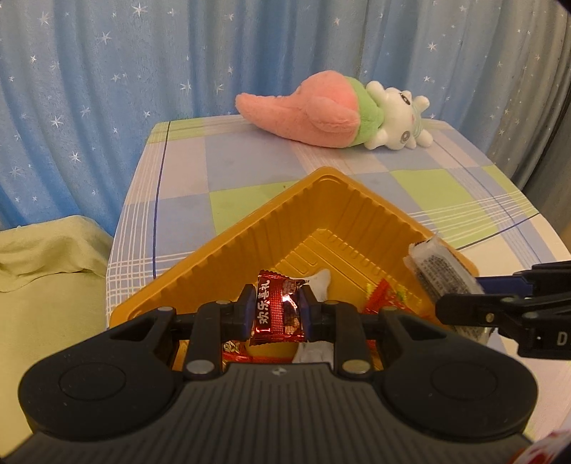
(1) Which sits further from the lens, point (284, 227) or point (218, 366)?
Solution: point (284, 227)
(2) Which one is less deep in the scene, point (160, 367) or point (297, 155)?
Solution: point (160, 367)
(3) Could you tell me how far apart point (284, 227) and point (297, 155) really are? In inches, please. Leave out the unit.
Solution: 8.1
